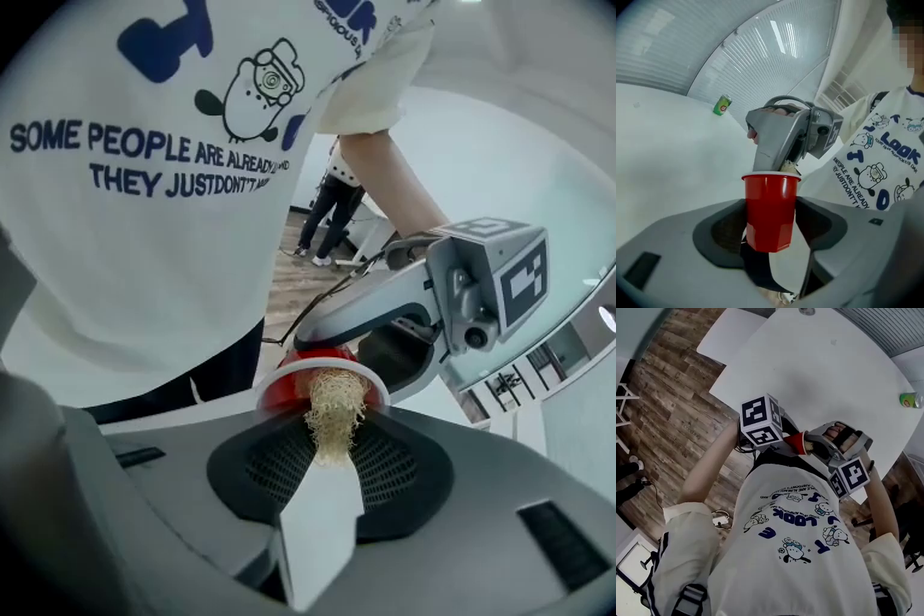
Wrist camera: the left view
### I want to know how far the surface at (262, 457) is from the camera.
Approximately 6.1 cm.

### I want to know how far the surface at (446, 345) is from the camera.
Approximately 12.2 cm.

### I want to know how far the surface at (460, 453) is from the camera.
Approximately 3.6 cm.

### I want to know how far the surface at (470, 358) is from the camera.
Approximately 125.3 cm.

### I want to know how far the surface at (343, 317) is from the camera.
Approximately 10.0 cm.

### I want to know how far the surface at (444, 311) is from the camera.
Approximately 10.7 cm.

